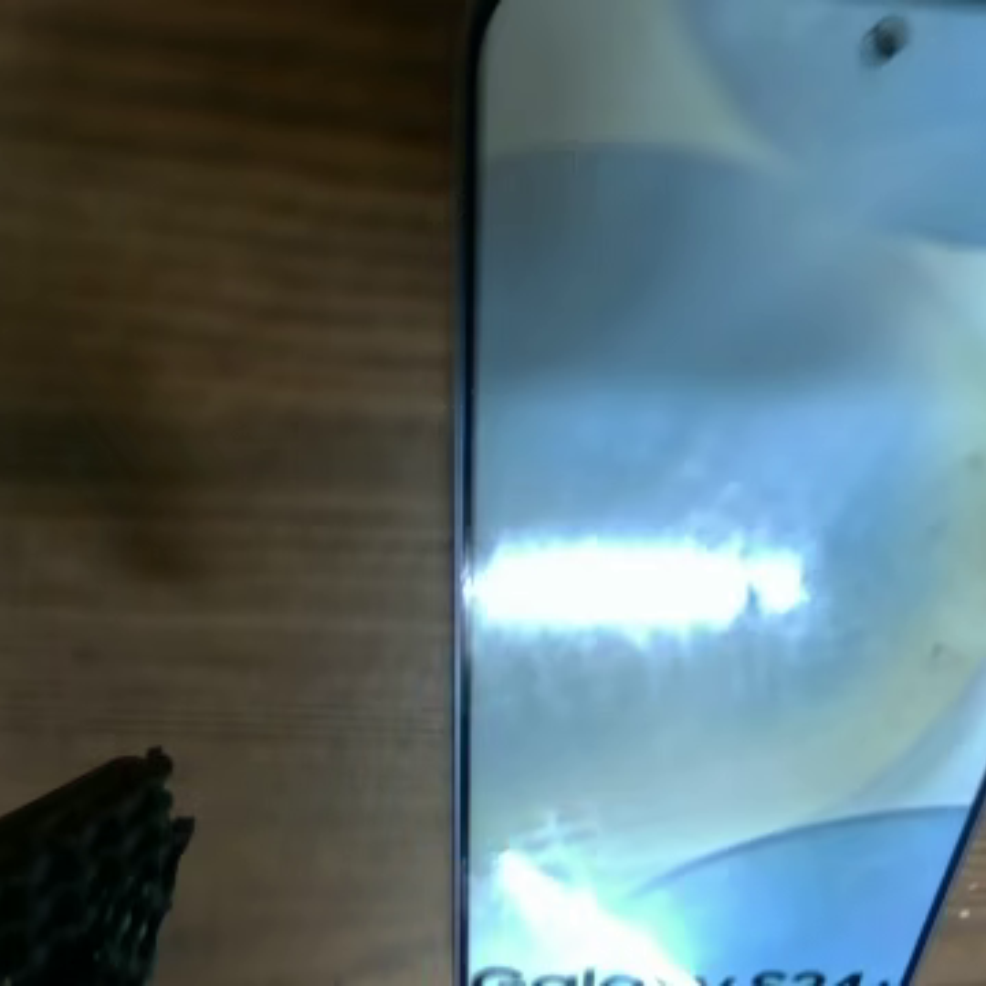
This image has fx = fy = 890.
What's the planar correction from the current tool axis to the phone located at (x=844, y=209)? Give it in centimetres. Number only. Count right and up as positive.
2.6, 5.9
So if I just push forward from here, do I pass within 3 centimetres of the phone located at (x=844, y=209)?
no
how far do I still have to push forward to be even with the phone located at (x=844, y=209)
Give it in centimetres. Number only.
2.3
